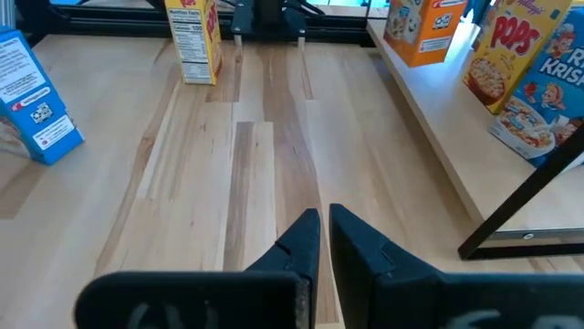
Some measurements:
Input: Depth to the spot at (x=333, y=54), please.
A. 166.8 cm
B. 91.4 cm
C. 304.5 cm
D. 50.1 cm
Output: D.
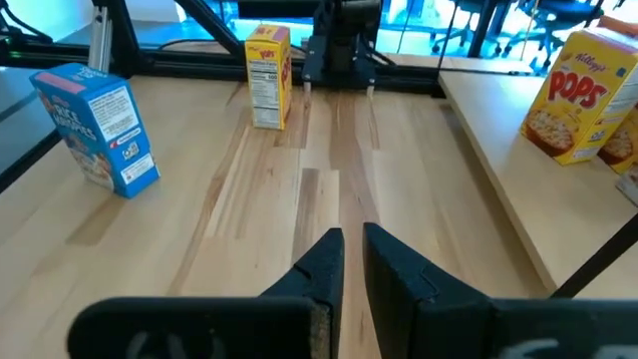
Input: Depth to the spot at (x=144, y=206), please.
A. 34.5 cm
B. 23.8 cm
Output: A.
